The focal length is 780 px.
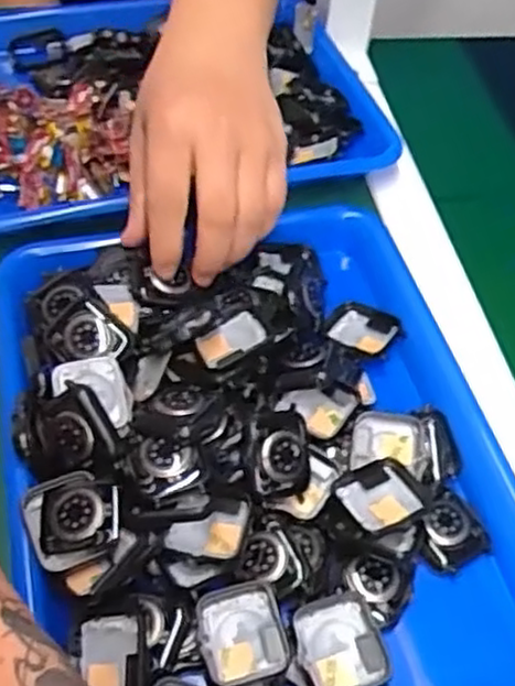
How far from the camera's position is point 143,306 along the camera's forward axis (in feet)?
1.435

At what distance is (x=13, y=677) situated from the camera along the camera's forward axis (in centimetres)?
26.9

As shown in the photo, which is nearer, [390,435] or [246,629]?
[246,629]

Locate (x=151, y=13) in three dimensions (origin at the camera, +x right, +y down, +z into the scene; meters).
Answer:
(-0.087, -0.271, 0.647)

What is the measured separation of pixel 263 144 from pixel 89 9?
0.305 metres

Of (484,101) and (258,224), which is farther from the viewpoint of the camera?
(484,101)

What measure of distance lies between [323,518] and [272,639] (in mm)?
65

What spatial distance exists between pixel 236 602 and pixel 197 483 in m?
0.058

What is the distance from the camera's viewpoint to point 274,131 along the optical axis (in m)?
0.425

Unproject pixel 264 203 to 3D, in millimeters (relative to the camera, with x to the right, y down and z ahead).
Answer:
(4, -78, 434)

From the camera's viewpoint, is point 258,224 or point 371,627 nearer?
point 371,627

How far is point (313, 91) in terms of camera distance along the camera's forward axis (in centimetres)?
59.9

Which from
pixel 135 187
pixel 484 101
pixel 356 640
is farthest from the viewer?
pixel 484 101

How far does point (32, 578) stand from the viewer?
1.140 feet

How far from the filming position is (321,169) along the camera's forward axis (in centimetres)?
55.0

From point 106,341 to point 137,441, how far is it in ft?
0.209

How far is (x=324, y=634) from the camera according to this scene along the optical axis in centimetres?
35.2

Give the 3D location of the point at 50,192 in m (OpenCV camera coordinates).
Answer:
(-0.139, -0.101, 0.523)

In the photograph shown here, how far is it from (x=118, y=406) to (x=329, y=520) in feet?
0.392

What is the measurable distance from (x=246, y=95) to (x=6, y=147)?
0.655ft

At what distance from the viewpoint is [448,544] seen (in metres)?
0.388

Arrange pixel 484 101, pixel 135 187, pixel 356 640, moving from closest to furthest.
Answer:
pixel 356 640 < pixel 135 187 < pixel 484 101

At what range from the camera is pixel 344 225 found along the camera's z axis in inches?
20.01
